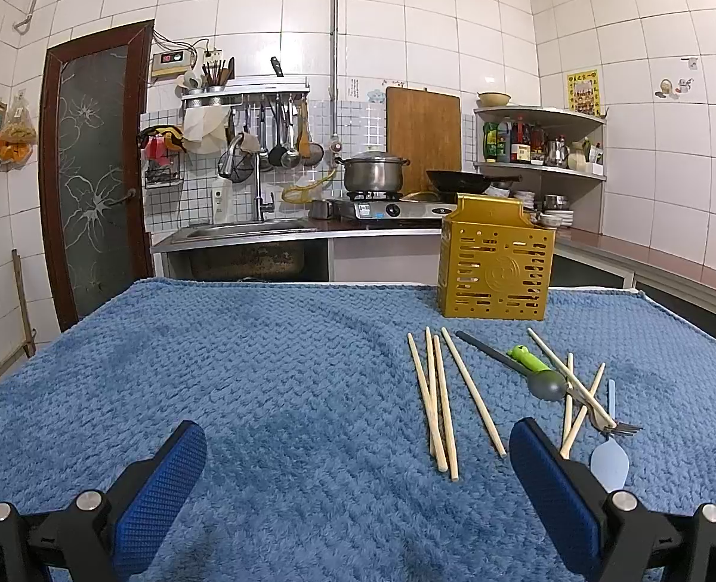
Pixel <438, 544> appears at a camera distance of 0.161 m.
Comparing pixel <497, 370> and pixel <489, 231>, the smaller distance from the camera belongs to pixel <497, 370>.
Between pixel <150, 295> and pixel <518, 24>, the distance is 2.572 m.
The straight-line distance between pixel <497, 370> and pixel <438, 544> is 0.218 m.
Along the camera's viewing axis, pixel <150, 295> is 0.556 m out.
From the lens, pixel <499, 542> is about 0.157 m away.
